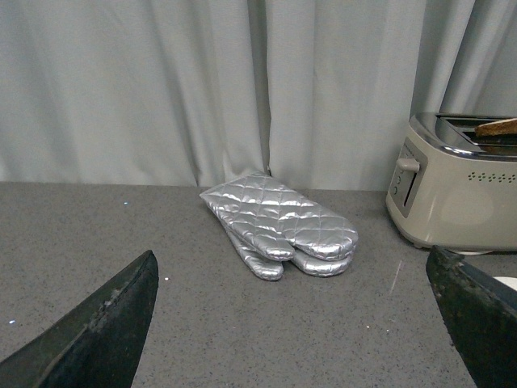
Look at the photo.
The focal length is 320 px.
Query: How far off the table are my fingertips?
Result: ~27.8 cm
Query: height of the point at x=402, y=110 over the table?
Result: ~18.3 cm
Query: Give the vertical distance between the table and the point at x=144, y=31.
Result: ~29.9 cm
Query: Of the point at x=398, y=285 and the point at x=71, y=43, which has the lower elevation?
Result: the point at x=398, y=285
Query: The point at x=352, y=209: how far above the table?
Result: ~0.0 cm
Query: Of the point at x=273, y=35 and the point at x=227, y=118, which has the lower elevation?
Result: the point at x=227, y=118
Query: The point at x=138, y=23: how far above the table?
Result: ~31.0 cm
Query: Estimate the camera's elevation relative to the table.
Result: ~34.7 cm
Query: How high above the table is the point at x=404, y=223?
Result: ~3.8 cm
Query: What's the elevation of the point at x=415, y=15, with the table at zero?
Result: ~33.2 cm
